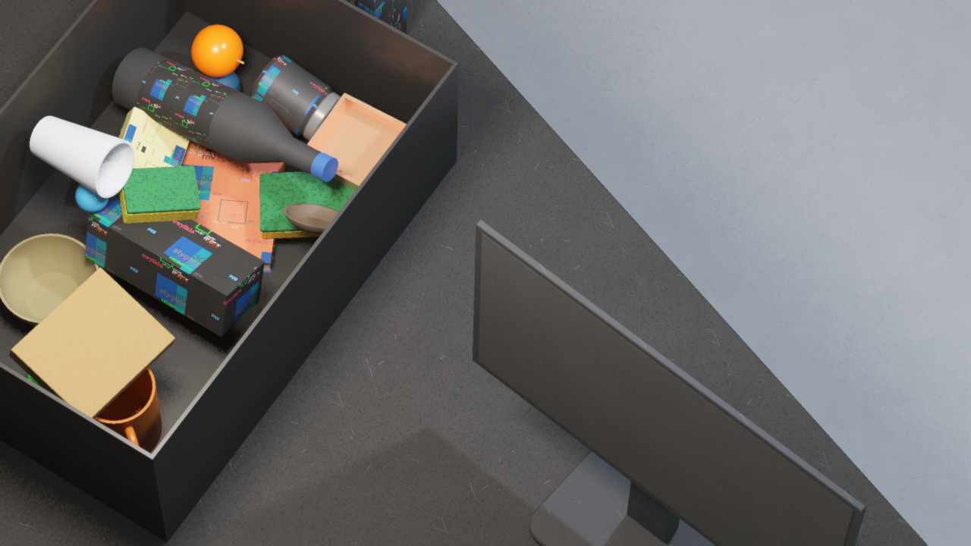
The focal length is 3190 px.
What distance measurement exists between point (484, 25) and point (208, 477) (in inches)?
61.76

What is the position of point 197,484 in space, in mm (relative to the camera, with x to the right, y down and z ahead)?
(-324, 238, 3597)

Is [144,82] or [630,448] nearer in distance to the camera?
[630,448]

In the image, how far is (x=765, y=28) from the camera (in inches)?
198.15

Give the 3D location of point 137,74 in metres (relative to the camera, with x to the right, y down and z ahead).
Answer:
(-0.412, -0.235, 3.782)

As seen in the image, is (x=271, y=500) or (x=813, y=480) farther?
(x=271, y=500)

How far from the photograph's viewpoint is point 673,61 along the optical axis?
5.00 metres

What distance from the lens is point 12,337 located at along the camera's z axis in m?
3.73

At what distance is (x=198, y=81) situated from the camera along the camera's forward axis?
3760 millimetres

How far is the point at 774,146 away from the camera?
492.9 cm

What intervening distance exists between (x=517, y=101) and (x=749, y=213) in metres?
1.05

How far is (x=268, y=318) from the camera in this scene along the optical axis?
11.551 feet

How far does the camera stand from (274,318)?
11.608 feet

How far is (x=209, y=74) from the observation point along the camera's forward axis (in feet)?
12.53

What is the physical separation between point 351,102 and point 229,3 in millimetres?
210

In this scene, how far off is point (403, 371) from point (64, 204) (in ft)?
1.52

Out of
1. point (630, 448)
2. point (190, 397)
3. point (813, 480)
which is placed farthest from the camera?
point (190, 397)
